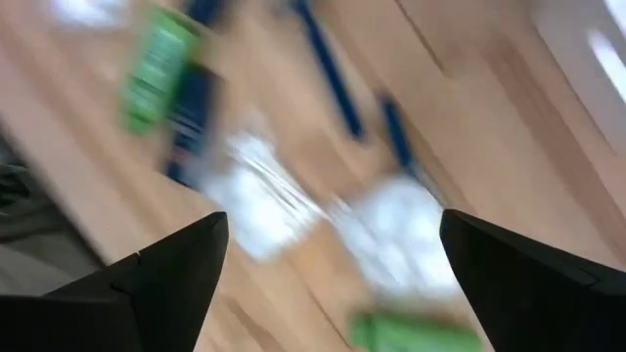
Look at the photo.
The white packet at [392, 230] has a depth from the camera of 23.9 cm.
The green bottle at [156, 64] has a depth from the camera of 22.6 cm.
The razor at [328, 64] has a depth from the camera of 21.8 cm.
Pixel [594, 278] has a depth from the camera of 6.4 cm.
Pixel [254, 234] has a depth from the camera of 24.7 cm.
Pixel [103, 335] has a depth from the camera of 5.1 cm.
